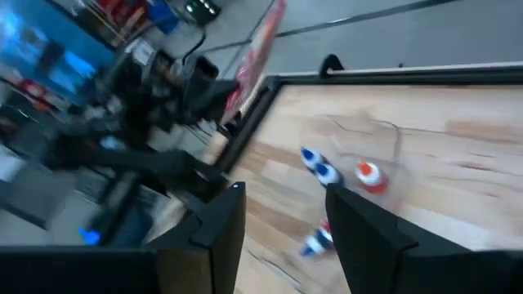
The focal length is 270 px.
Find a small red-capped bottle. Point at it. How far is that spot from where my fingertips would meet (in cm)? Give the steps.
Where the fingertips would meet: at (288, 193), depth: about 10.9 cm
Small red-capped bottle: at (373, 178), depth: about 35.0 cm
Forward = object depth - fingertip depth = 35.0 - 10.9 = 24.1 cm
Right of the fingertips: about 13.5 cm
Down from the fingertips: about 2.2 cm
Total distance = sqrt(forward^2 + right^2 + down^2) = sqrt(24.1^2 + 13.5^2 + 2.2^2) = 27.7 cm
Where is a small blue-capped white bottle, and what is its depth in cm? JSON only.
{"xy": [311, 158], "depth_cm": 42.9}
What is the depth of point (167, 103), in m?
0.419
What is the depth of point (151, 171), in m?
0.595
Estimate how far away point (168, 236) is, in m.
0.063
